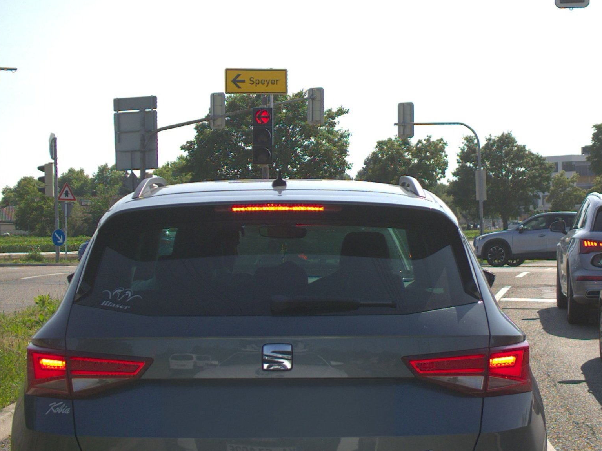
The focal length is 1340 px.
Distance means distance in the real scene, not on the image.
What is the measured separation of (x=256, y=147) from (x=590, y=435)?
2308 inches

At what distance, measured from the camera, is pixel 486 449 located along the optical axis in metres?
3.93

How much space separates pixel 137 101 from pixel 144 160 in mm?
2340

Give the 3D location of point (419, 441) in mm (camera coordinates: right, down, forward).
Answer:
(349, 631, 3944)

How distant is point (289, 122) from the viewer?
67.8 metres

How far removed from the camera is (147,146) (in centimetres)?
5264

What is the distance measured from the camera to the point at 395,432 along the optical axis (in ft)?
13.1

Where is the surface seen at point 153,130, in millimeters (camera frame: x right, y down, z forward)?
(-5691, -3652, 52003)

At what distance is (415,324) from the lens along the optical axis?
13.1ft

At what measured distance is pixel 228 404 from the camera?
13.0ft

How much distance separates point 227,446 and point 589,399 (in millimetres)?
6961

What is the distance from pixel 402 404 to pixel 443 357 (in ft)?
0.62

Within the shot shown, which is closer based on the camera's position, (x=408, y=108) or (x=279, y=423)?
(x=279, y=423)

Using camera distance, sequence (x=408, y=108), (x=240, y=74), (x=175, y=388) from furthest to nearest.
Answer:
1. (x=408, y=108)
2. (x=240, y=74)
3. (x=175, y=388)

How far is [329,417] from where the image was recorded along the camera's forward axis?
161 inches

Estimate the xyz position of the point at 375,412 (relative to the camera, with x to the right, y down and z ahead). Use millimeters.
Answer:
(217, 540, 3905)

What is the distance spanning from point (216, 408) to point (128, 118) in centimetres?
4960

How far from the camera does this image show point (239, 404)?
3.98 meters

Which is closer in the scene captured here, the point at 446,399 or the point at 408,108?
the point at 446,399

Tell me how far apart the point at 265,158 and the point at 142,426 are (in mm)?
63287

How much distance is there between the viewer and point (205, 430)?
4.01 metres

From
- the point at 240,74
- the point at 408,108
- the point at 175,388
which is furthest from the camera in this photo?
the point at 408,108

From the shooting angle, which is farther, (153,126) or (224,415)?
(153,126)
